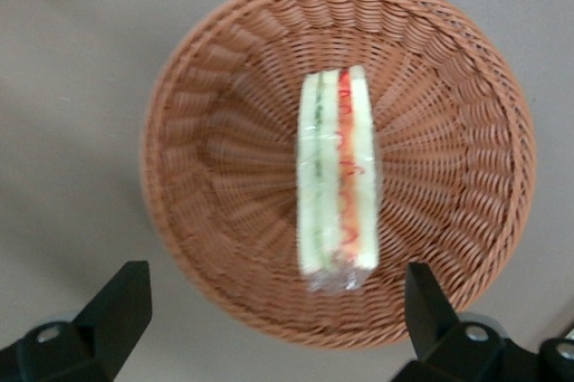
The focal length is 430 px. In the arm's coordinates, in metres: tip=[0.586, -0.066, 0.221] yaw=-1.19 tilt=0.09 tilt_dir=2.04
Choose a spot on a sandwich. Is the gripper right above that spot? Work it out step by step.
Sandwich: pixel (335, 174)
Spot straight below the gripper: (310, 179)
Error right in the image: about 0.016 m
Error up in the image: about 0.003 m
Image right, in the arm's axes = (cos(yaw), sin(yaw)) = (cos(-1.19), sin(-1.19)) = (0.372, -0.928)
Image up, in the arm's axes = (-sin(yaw), cos(yaw)) = (0.928, 0.372)
Move = error right * image right + error up * image up = 0.016 * (0.372, -0.928) + 0.003 * (0.928, 0.372) = (0.009, -0.014) m
Goal = tip + move = (0.586, -0.066) + (0.009, -0.014) = (0.595, -0.080) m
Distance to move = sqrt(0.009^2 + (-0.014)^2) = 0.017 m
Lined up (within 0.02 m)? 0.017 < 0.02, so yes
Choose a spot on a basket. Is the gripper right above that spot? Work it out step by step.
Basket: pixel (178, 146)
Spot straight below the gripper: (310, 179)
Error right in the image: about -0.114 m
Error up in the image: about 0.006 m
Image right, in the arm's axes = (cos(yaw), sin(yaw)) = (cos(-1.19), sin(-1.19)) = (0.372, -0.928)
Image up, in the arm's axes = (-sin(yaw), cos(yaw)) = (0.928, 0.372)
Move = error right * image right + error up * image up = -0.114 * (0.372, -0.928) + 0.006 * (0.928, 0.372) = (-0.037, 0.108) m
Goal = tip + move = (0.586, -0.066) + (-0.037, 0.108) = (0.549, 0.042) m
Distance to move = sqrt((-0.037)^2 + 0.108^2) = 0.114 m
Lined up (within 0.02 m)? 0.114 >= 0.02, so no
